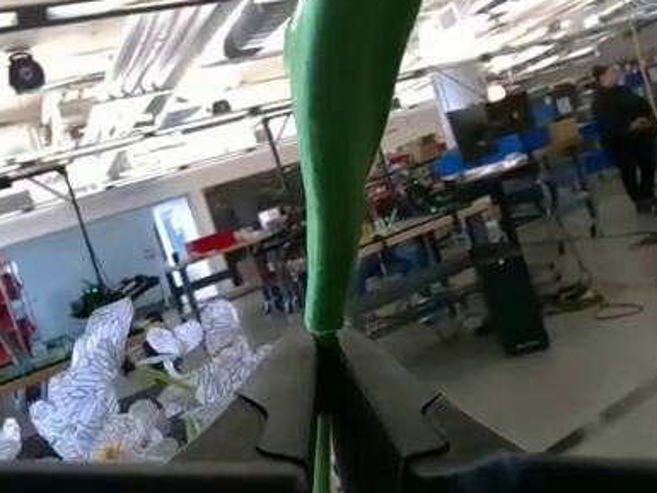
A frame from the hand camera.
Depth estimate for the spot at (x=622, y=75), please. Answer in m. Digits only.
4.88
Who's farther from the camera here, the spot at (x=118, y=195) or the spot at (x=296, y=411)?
spot at (x=118, y=195)
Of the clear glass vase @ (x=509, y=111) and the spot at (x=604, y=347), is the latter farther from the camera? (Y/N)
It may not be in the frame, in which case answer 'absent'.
absent
